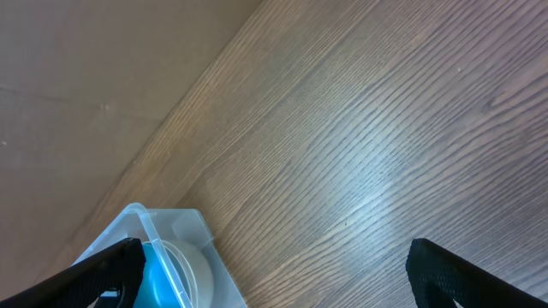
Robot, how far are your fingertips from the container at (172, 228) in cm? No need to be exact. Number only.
44
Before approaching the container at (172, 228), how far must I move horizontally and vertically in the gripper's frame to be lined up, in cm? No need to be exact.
left by 18 and down by 25
